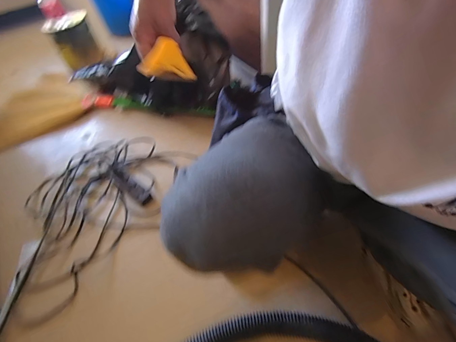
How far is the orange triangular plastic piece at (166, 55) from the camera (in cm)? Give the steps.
Edge pixels: (136, 69), (192, 69)
True size ≈ 7.1 cm
Apparent size = 192 − 136 = 56 px
Focal length ≈ 260 px
Distance from the camera = focal length × true size ÷ apparent size = 260 × 7.1 ÷ 56 = 33.0 cm
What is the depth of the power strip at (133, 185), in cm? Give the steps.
Edge pixels: (109, 168), (150, 202)
True size ≈ 14.1 cm
Apparent size = √((150 − 109)² + (202 − 168)²) = 53 px
Distance from the camera = focal length × true size ÷ apparent size = 260 × 14.1 ÷ 53 = 69.2 cm
